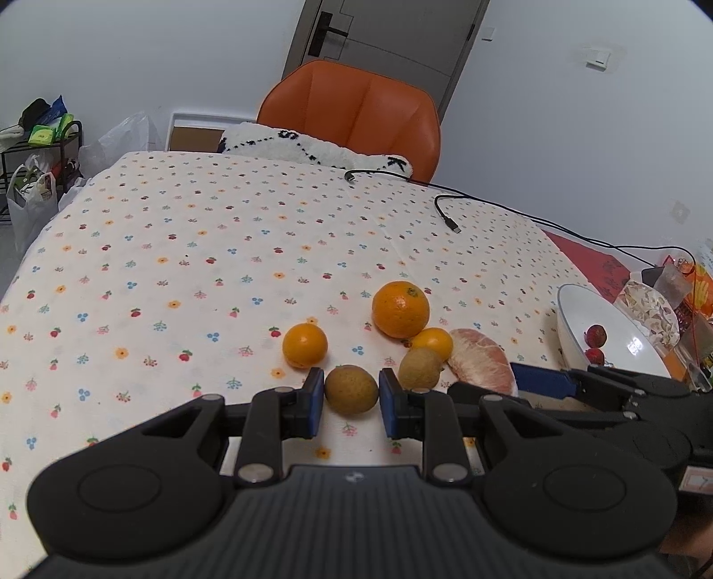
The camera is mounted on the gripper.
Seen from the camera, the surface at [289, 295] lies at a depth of 8.9 inches.
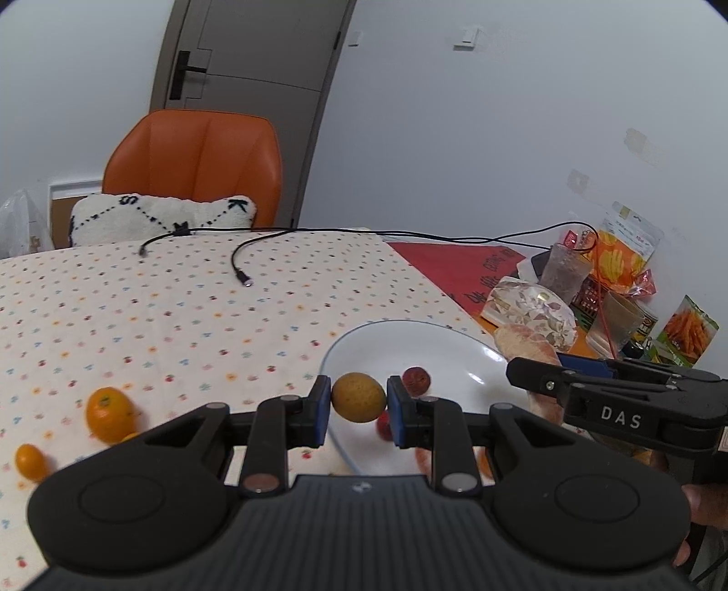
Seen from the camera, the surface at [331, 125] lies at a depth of 60.7 inches.
